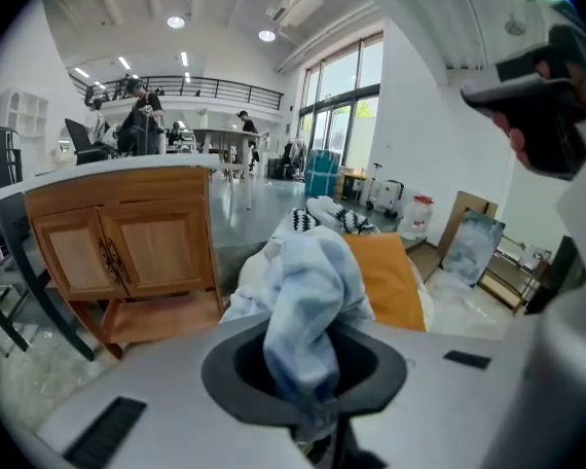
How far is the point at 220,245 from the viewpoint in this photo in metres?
0.852

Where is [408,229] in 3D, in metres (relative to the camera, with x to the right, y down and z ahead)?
(1.480, -0.058, 1.703)

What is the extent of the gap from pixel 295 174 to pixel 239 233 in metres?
4.943

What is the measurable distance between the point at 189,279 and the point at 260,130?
7807 mm

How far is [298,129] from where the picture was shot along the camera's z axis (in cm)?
551.8

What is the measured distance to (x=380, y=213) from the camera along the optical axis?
2.373 metres

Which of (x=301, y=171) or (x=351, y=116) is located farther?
(x=301, y=171)

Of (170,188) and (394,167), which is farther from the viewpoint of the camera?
(394,167)

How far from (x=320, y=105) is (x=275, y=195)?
416.5 centimetres

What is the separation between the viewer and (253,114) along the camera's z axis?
5.456m

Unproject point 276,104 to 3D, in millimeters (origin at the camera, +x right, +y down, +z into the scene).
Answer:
(-801, -5741, 5655)

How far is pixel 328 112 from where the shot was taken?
13.157ft

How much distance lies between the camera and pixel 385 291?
0.531 m

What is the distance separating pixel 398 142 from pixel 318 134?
3.112 meters

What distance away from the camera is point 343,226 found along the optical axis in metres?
0.776

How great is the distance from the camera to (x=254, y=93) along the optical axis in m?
5.023

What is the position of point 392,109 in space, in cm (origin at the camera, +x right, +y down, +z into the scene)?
(188.2, -241.6, 216.7)

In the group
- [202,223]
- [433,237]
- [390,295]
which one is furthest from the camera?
[433,237]

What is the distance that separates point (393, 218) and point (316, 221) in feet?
6.590

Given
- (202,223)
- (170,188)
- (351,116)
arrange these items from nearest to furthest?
(170,188), (202,223), (351,116)

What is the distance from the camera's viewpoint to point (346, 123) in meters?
3.554

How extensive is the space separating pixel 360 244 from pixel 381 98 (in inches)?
139.47

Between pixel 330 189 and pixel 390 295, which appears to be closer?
pixel 390 295
